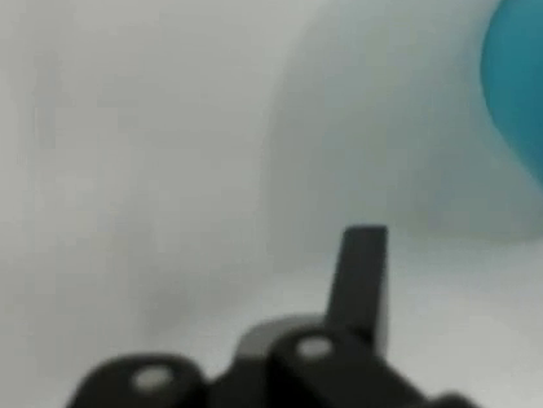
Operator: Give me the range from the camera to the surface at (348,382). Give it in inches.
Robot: 4.4 inches
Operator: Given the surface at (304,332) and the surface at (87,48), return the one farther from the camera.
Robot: The surface at (87,48)
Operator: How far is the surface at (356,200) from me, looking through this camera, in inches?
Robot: 10.8 inches
